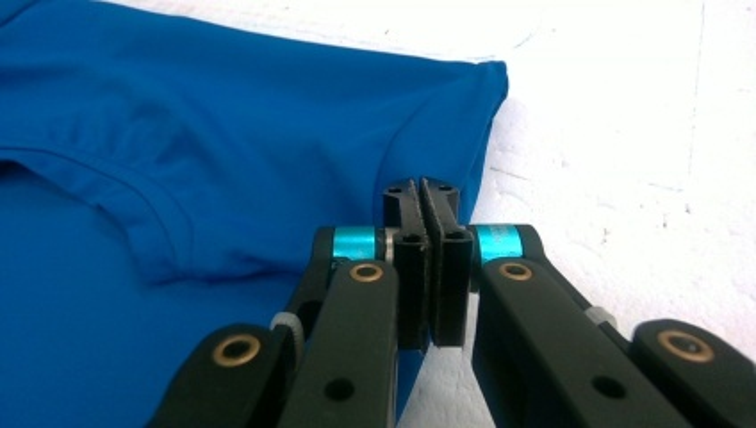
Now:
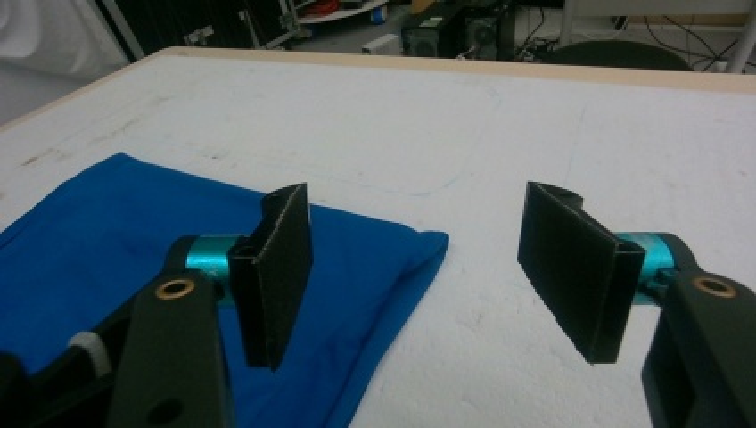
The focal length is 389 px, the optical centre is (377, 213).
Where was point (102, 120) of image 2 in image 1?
out of view
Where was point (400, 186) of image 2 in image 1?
[448, 46]
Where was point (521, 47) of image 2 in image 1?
out of view
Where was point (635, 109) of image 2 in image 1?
out of view
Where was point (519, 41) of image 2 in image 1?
out of view
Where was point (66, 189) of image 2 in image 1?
out of view
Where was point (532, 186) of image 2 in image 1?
on the gripper
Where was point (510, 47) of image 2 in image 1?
out of view
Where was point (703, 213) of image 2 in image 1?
out of view
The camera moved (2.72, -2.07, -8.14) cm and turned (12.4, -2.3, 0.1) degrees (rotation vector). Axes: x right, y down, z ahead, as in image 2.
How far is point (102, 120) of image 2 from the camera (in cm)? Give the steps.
Same point in image 1: out of view, so can't triangulate
Estimated depth: about 48.9 cm
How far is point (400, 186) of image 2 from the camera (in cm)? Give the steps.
Same point in image 1: (448, 46)
Lens distortion: small
Corrected for the turn = (448, 46) rotated by (-12.4, 2.3, -0.1) degrees = (459, 138)
Shift in x = 459 - 400 = 59 px
Pixels from centre = 459 - 377 = 82 px
Depth = (focal length * move right - pixels from centre * move ahead) / shift = (389 * 2.72 - 82 * (-8.14)) / 59 = (1058.08 - (-667.48)) / 59 = 1725.56 / 59 = 29.2 cm
